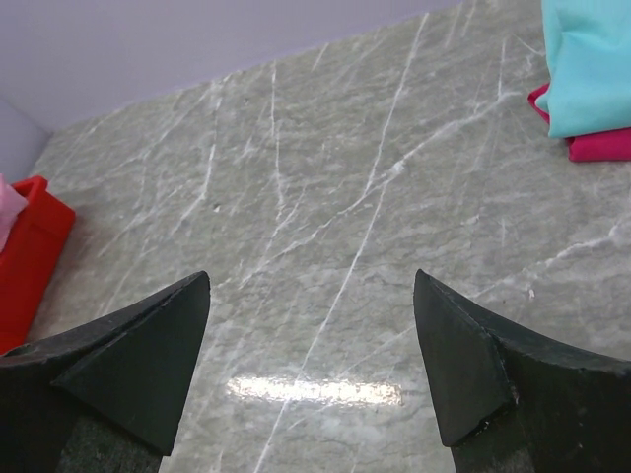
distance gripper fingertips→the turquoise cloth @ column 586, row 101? roughly 30.7 centimetres
